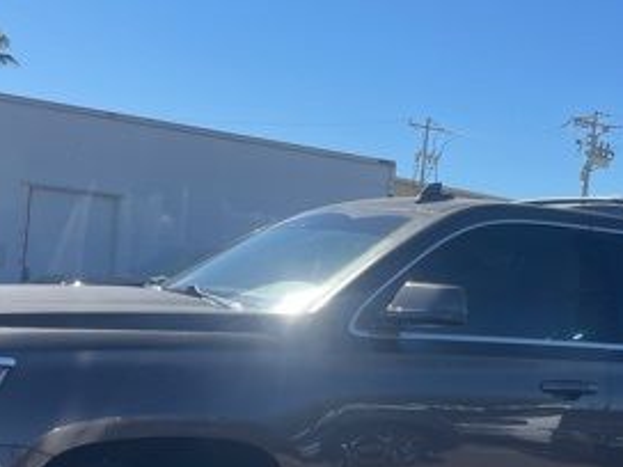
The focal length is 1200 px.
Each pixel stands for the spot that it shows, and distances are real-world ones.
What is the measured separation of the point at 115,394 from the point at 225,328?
1.59ft

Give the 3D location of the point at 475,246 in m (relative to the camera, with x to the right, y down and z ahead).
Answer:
(0.65, 0.05, 4.72)

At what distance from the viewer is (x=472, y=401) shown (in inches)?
172

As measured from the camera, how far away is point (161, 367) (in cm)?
393

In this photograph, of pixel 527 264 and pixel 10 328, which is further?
pixel 527 264

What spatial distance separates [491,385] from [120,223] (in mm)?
11403

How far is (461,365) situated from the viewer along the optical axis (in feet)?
14.4

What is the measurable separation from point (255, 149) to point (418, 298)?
39.7ft

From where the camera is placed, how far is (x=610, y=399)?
4672mm

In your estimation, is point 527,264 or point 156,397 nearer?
point 156,397

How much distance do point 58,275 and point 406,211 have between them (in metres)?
11.0

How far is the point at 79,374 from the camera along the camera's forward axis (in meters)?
3.81

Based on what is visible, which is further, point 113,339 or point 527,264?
point 527,264

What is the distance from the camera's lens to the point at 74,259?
604 inches

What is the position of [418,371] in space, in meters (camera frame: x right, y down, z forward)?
(0.38, 0.50, 4.30)

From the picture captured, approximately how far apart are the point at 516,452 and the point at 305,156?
12.1 m

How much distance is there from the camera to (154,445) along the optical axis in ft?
13.1

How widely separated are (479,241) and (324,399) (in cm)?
103

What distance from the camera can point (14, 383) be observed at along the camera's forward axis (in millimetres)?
3733

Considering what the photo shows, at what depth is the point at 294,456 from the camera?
4.05m

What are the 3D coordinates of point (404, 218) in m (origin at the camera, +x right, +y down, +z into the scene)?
(0.37, -0.06, 4.82)
